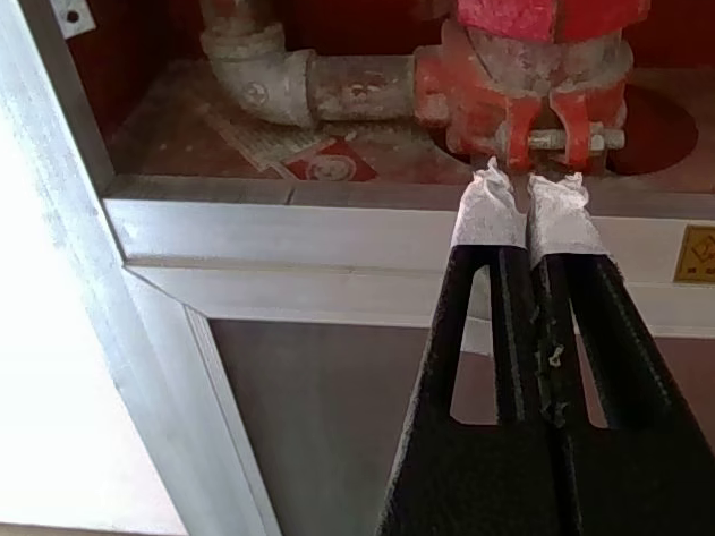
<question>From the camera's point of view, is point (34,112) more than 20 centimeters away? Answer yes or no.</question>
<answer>Yes.</answer>
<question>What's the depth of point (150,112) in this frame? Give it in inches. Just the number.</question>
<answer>16.4</answer>
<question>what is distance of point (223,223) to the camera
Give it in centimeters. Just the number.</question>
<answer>35.9</answer>
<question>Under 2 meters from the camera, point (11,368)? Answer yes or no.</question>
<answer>Yes.</answer>
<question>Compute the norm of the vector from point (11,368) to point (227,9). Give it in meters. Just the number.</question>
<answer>0.636</answer>
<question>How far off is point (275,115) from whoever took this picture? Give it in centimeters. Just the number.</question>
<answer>39.5</answer>
